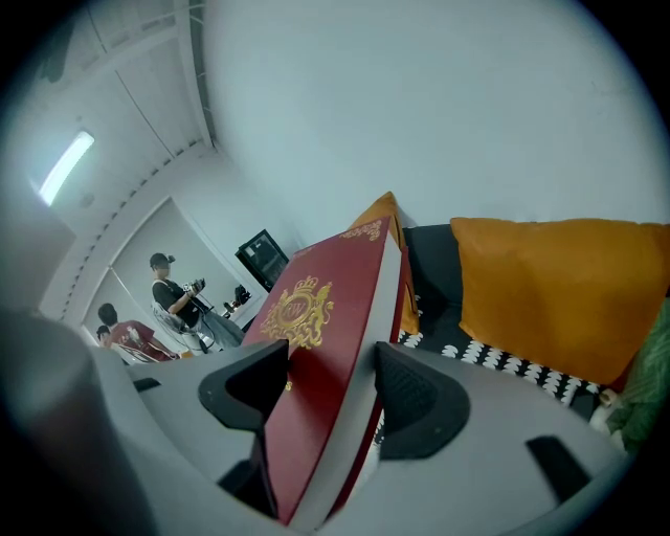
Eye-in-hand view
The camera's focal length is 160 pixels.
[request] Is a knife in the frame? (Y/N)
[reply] N
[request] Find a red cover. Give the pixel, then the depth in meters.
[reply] x=314, y=347, 0.09 m
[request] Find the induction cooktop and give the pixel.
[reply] This photo doesn't show any induction cooktop.
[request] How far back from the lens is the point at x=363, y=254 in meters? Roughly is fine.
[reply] Roughly 0.11 m.
